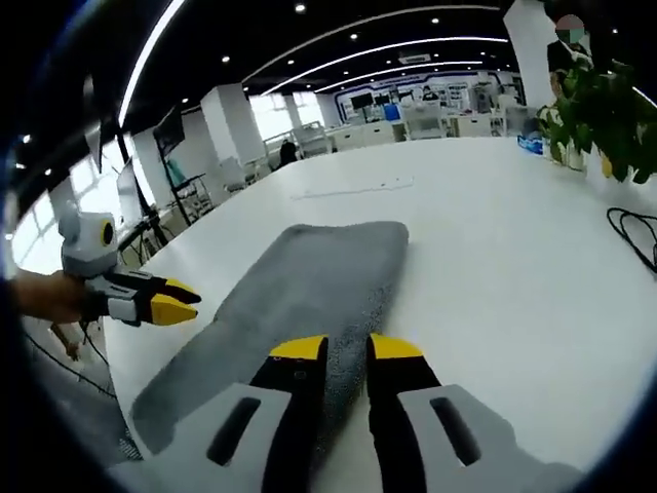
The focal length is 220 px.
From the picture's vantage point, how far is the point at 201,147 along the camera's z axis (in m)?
4.027

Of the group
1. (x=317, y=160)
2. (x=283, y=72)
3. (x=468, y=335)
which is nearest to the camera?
(x=468, y=335)

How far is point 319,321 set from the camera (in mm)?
166

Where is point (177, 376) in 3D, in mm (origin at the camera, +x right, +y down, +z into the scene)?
(-159, 134, 134)

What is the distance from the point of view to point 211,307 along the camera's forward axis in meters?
0.243

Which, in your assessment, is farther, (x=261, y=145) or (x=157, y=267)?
(x=261, y=145)

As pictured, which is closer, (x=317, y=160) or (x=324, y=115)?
(x=317, y=160)

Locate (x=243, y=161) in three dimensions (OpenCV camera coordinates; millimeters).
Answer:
(-1944, -1565, 3913)

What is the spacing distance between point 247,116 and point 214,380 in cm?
510.5

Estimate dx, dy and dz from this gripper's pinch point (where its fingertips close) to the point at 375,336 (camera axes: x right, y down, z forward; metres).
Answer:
(0.008, -0.003, -0.020)

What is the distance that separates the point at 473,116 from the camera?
5.946 feet

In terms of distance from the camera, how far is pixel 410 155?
62.8cm

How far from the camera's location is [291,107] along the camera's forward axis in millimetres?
5579

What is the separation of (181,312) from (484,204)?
41.2 cm

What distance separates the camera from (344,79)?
17.972 ft

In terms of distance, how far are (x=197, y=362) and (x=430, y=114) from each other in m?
2.825

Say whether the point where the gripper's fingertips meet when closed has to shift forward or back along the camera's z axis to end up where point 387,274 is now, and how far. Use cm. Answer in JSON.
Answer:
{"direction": "forward", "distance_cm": 6.3}

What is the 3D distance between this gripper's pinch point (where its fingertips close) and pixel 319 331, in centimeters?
4.4

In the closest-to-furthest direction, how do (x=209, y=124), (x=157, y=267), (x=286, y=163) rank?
(x=157, y=267), (x=286, y=163), (x=209, y=124)

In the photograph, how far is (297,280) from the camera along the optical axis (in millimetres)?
218

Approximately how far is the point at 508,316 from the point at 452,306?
0.054m

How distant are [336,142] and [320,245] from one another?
2780 mm

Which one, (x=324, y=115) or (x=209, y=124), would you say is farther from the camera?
(x=324, y=115)

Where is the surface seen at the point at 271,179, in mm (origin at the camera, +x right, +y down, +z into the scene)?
(-301, -264, 905)

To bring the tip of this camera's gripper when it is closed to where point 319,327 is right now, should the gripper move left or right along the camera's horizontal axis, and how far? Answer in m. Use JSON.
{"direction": "left", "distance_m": 0.027}

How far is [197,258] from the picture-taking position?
39.6 centimetres

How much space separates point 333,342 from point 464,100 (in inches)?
150.56
